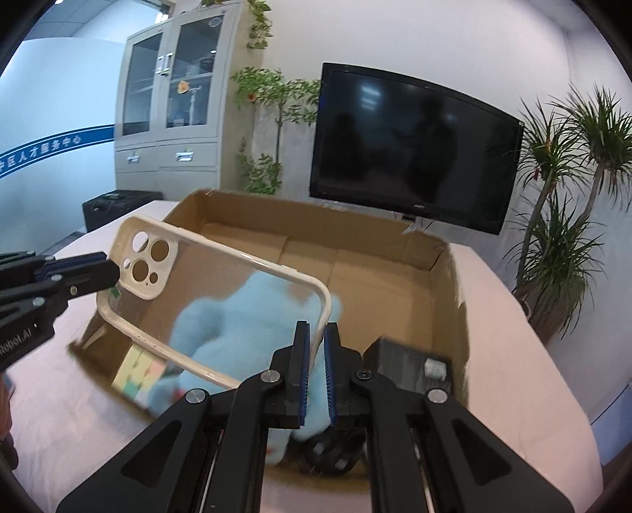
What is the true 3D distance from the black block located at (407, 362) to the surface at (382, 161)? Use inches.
40.7 in.
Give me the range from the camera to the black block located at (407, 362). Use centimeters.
22.2 cm.
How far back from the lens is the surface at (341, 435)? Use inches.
7.2 in.
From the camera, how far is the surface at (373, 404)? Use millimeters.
62 mm.
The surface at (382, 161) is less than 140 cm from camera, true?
Yes.
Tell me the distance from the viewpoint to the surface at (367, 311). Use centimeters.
33.1 cm.
